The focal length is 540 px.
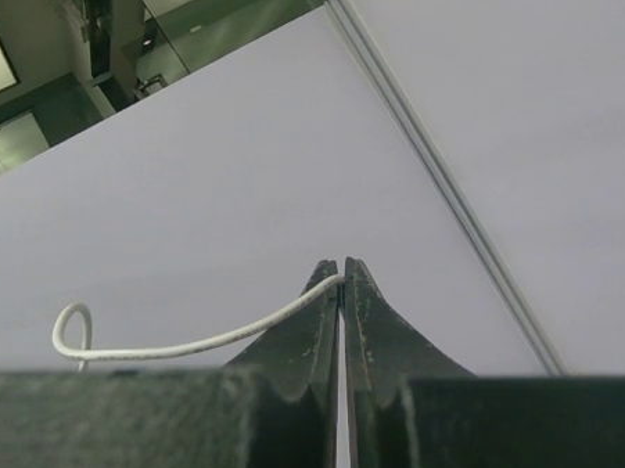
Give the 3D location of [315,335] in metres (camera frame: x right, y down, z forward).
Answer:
(0.001, 0.017, 0.092)

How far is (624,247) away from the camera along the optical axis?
769 millimetres

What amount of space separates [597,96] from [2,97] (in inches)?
148.47

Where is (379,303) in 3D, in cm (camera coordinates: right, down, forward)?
(1.3, 1.4, 10.7)

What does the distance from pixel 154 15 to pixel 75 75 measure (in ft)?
3.595

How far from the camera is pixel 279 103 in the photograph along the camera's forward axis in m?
0.925

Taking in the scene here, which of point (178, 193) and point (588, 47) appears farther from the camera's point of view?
point (178, 193)

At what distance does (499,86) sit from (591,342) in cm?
51.6

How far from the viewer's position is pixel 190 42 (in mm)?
2927

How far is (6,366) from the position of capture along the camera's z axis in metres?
0.772

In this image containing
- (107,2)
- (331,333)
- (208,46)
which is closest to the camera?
(331,333)

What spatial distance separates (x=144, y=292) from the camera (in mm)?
839

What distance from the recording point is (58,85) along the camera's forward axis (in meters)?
3.744

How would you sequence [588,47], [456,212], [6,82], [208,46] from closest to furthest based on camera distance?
1. [588,47]
2. [456,212]
3. [208,46]
4. [6,82]

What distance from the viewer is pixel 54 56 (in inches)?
128.50

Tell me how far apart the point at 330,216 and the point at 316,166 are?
0.297 ft

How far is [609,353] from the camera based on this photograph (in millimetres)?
944

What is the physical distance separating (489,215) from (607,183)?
0.266 metres

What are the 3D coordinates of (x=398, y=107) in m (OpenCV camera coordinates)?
(0.156, -0.230, 0.963)

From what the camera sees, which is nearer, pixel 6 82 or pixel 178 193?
pixel 178 193

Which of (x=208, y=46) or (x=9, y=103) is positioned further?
(x=9, y=103)

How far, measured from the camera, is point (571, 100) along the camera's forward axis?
2.259ft

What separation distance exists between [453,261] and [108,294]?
615 millimetres
